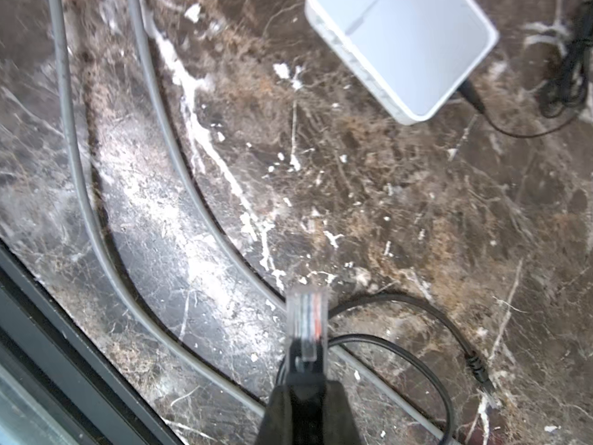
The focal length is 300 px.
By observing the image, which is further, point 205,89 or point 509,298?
point 509,298

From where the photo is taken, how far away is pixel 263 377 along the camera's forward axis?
237mm

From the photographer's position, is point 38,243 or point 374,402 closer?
point 38,243

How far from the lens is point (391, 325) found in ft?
0.765

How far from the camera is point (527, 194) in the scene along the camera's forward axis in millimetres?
220

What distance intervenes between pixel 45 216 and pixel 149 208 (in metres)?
0.070

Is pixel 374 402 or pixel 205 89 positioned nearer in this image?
pixel 205 89

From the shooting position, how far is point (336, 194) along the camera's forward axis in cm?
21.6

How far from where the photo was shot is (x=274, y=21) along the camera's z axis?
0.648 feet

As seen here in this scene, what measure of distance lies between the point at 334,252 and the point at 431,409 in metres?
0.152

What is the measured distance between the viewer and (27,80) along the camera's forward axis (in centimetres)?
20.0

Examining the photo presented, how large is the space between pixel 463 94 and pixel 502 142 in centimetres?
4.6

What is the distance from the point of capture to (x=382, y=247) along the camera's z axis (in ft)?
0.732

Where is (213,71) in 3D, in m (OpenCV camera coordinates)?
(-0.054, -0.092, 0.201)

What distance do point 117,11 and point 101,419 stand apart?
0.886 ft

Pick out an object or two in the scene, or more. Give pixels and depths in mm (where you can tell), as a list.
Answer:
- white square box [400,28]: 179 mm
- clear plastic plug [307,319]
- dark marble bench [485,239]: 224 mm

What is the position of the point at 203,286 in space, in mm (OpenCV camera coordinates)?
(-67, 44, 224)

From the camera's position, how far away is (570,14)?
0.202 meters
